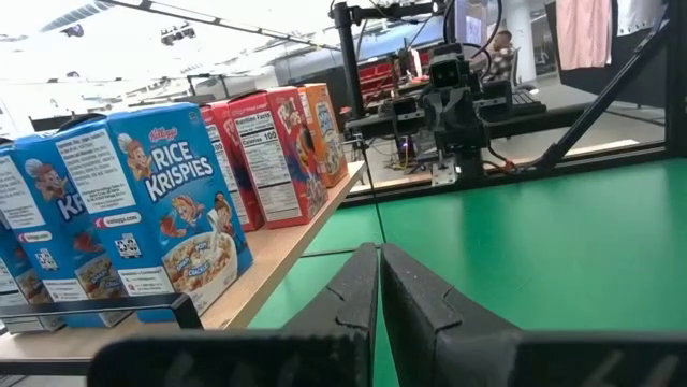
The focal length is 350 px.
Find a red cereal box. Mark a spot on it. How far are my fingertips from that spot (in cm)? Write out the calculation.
Where the fingertips would meet: at (378, 257), depth ≈ 11.0 cm
Red cereal box: at (268, 117), depth ≈ 28.9 cm
Ahead = object depth − fingertip depth = 28.9 − 11.0 = 17.9 cm
Right of the fingertips ≈ -7.5 cm
Down from the fingertips ≈ -8.5 cm
Straight-line distance = √(ahead² + right² + down²) = √(17.9² + (-7.5)² + (-8.5)²) = 21.2 cm
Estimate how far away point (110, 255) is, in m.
0.20
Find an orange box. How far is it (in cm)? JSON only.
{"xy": [333, 167], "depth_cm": 43.0}
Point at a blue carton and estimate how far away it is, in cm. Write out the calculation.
Pixel: (140, 157)
Edge pixels: (123, 113), (212, 301)
Apparent size = √((212 − 123)² + (301 − 113)²) = 208 px
Real size ≈ 11.8 cm
Distance = focal length × real size ÷ apparent size = 350 × 11.8 ÷ 208 = 19.9 cm
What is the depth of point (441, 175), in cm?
79.4
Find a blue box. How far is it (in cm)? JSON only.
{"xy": [23, 289], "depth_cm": 22.4}
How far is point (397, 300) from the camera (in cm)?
8.0
